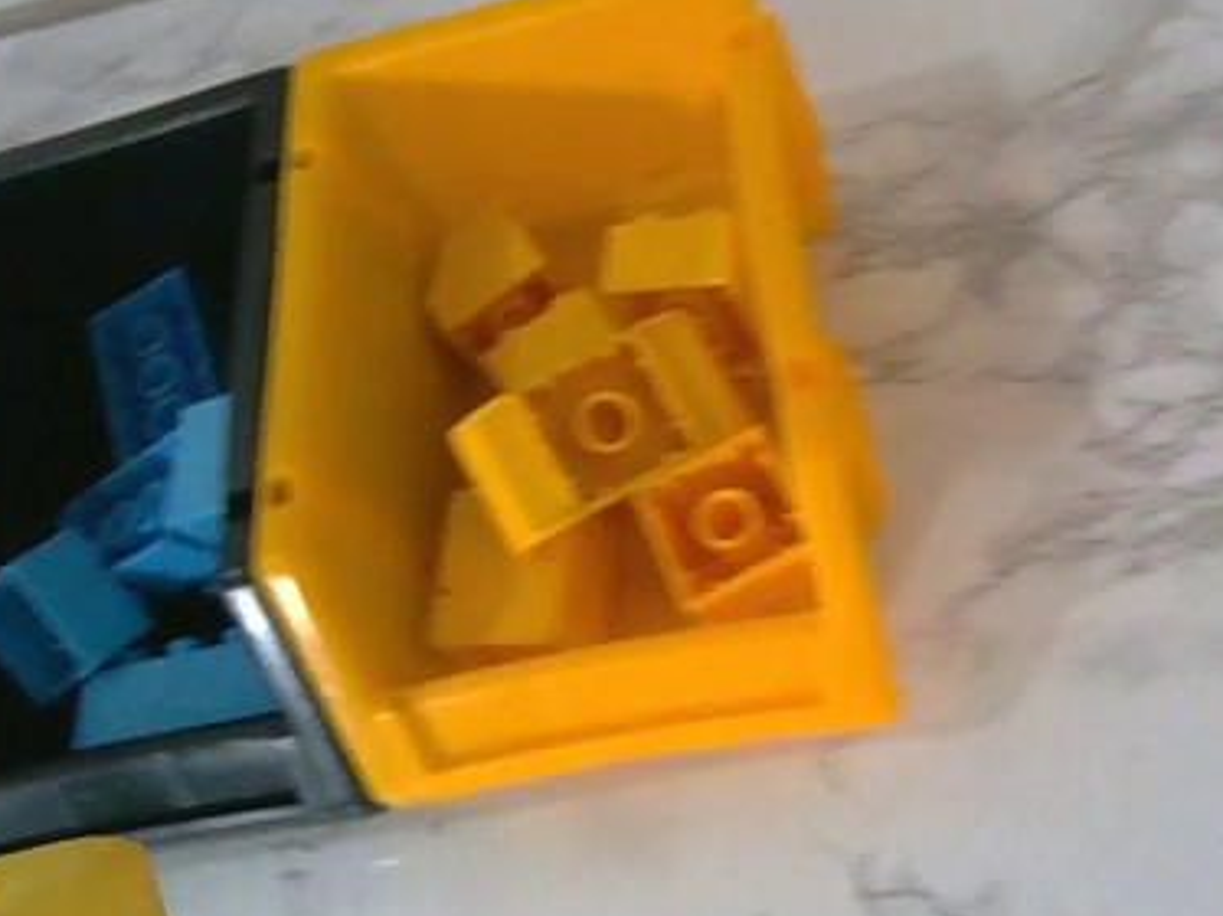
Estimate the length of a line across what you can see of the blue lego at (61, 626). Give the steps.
Physical size ≈ 3.2 cm
Edges: (12, 563), (95, 669)
Size in pixels = √((95 − 12)² + (669 − 563)²) = 135 px
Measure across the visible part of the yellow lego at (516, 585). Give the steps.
Physical size ≈ 4.1 cm
Edges: (435, 574), (610, 599)
Size in pixels = √((610 − 435)² + (599 − 574)²) = 177 px
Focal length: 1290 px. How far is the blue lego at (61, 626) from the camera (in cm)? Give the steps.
Distance from the camera = focal length × physical size / size in pixels = 1290 × 3.2 / 135 = 30.6 cm
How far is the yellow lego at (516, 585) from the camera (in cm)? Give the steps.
Distance from the camera = focal length × physical size / size in pixels = 1290 × 4.1 / 177 = 29.9 cm
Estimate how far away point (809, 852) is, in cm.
28.8
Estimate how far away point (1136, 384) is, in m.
0.32
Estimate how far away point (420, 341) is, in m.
0.33
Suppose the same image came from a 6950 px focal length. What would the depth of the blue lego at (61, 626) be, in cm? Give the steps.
Distance from the camera = focal length × physical size / size in pixels = 6950 × 3.2 / 135 = 164.7 cm
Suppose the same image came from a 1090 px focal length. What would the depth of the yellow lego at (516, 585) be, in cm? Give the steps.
Distance from the camera = focal length × physical size / size in pixels = 1090 × 4.1 / 177 = 25.2 cm
